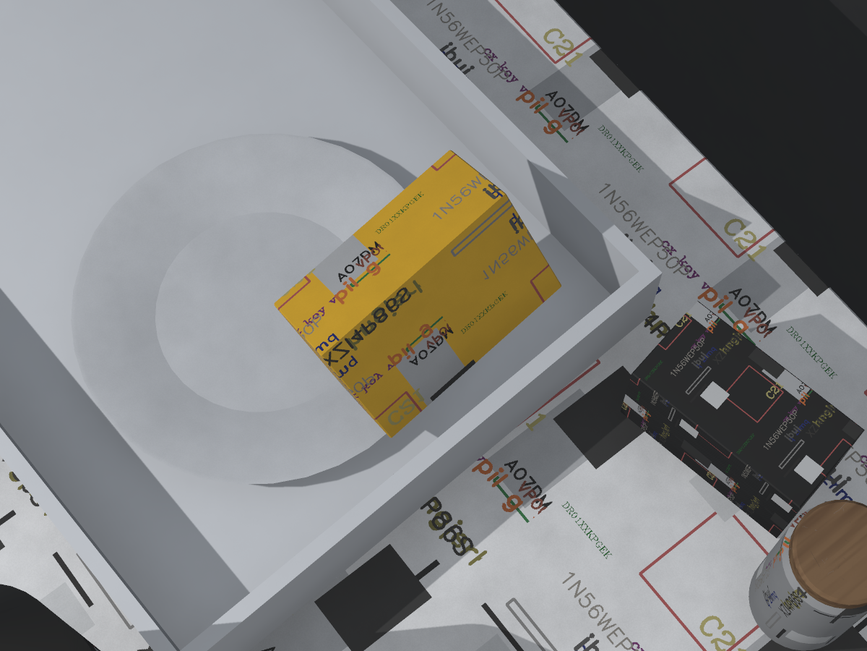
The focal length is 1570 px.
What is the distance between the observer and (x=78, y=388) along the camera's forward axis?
1.078m

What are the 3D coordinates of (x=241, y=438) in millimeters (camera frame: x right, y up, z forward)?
(-129, -76, 1052)

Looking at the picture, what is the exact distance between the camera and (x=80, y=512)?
1.046 metres

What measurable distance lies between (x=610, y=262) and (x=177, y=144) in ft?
1.089

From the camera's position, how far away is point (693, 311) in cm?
101.1

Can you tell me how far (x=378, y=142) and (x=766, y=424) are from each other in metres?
0.355

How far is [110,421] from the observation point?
41.29 inches

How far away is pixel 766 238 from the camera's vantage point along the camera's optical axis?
3.654 feet

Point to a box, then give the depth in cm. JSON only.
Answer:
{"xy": [420, 291], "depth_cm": 97.1}

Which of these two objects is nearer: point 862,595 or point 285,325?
point 862,595

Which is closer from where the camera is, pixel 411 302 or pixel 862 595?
pixel 862 595

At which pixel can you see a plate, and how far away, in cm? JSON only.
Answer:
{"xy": [212, 315], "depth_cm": 109.2}

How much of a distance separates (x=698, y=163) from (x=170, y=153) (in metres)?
0.384

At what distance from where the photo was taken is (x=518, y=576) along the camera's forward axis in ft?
3.372

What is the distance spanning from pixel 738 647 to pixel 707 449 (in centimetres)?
12.9

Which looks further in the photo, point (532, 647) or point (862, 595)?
point (532, 647)

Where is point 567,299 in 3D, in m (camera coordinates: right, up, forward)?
(0.094, 0.018, 1.096)

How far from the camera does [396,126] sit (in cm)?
114.9

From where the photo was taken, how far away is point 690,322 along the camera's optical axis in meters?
1.008
